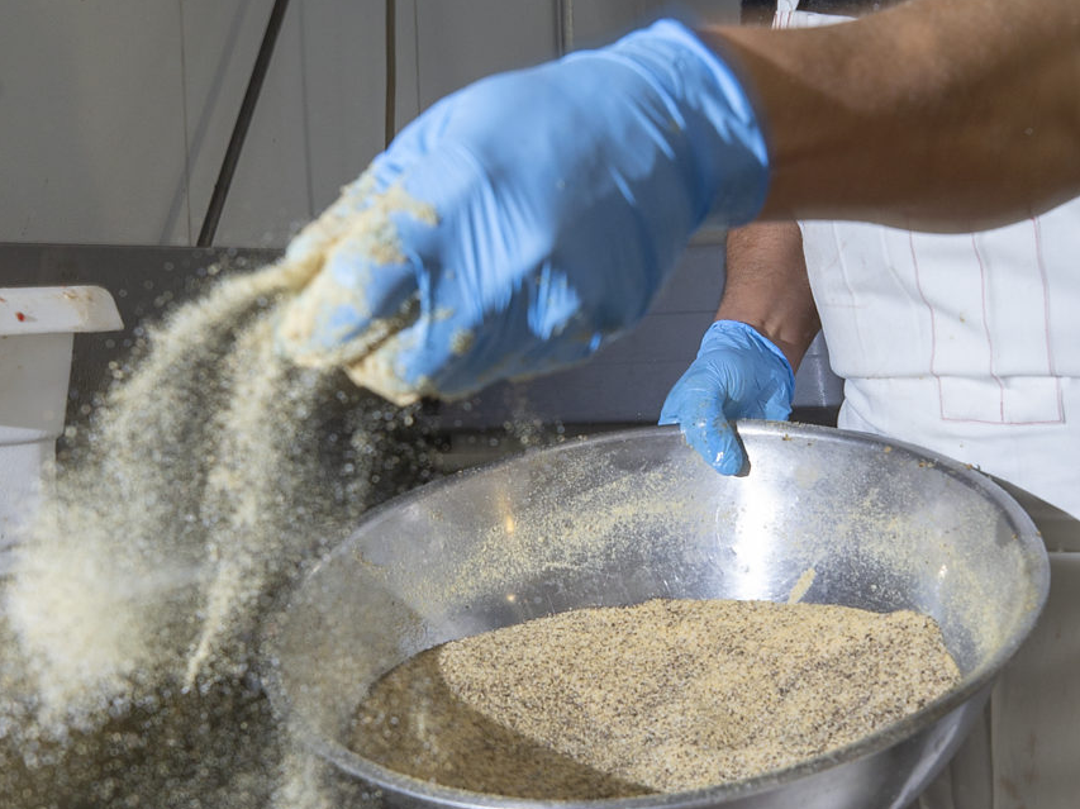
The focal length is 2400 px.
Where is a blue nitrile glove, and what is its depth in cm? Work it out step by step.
Location: (523, 219)
Edge pixels: (290, 355), (746, 95)
Span in the image = √((746 − 290)² + (355 − 95)²) = 525 px
True span ≈ 21.2 cm
Distance = focal length × true span ÷ span in the image = 2400 × 21.2 ÷ 525 = 96.9 cm
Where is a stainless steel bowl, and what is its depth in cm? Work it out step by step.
Location: (666, 553)
Edge pixels: (277, 679), (1040, 585)
Span in the image = √((1040 − 277)² + (679 − 585)²) = 769 px
True span ≈ 47.7 cm
Distance = focal length × true span ÷ span in the image = 2400 × 47.7 ÷ 769 = 148.9 cm
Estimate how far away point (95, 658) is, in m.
1.69
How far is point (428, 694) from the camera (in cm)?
142.2
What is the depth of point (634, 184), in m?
0.97
